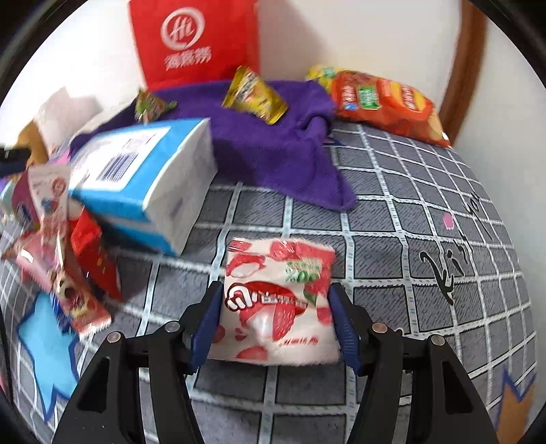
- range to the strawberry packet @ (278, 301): 97 millimetres
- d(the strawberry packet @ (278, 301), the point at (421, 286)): 99 millimetres
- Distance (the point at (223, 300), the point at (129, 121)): 358 millimetres
